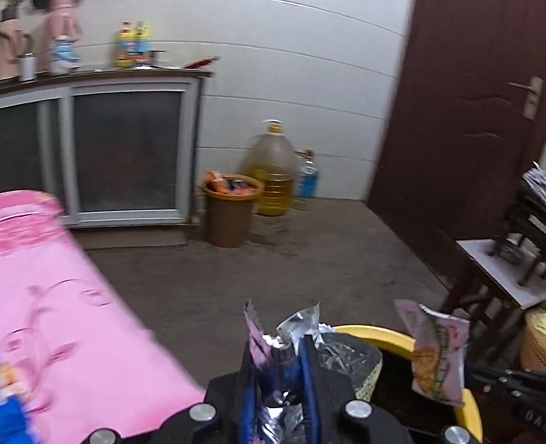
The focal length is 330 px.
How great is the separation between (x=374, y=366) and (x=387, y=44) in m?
2.066

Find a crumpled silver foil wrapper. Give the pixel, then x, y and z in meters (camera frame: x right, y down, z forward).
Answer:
(280, 375), at (0.003, 0.052, 0.101)

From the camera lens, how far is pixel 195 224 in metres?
1.363

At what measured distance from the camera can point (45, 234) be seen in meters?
0.417

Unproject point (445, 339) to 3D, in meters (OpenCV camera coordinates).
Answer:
(0.124, 0.080, 0.196)

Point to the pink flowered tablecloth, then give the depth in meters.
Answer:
(108,365), 0.250 meters

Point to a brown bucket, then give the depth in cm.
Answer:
[230,211], 135.5 cm

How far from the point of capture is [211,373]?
2.758 ft

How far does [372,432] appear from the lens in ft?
0.199

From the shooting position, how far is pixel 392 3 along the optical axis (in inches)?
61.56

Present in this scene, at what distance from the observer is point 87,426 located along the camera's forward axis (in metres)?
0.189

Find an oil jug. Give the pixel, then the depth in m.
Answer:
(274, 169), 1.696 m

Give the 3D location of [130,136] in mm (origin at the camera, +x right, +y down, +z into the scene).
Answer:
(-532, -338, 1113)

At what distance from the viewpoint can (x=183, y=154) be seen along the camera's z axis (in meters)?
1.186

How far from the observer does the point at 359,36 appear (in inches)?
64.76

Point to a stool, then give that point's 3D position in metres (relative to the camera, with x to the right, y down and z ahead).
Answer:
(509, 274), at (0.693, 0.128, 0.756)

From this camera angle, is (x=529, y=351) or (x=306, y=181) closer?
(x=529, y=351)

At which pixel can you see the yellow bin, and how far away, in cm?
(473, 420), 28.1 cm

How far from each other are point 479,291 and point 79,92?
1696 millimetres

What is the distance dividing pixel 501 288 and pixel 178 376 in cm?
83.2

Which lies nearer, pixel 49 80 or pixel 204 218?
pixel 49 80

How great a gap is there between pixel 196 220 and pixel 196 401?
1165 millimetres

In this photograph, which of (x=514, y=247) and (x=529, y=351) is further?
(x=514, y=247)
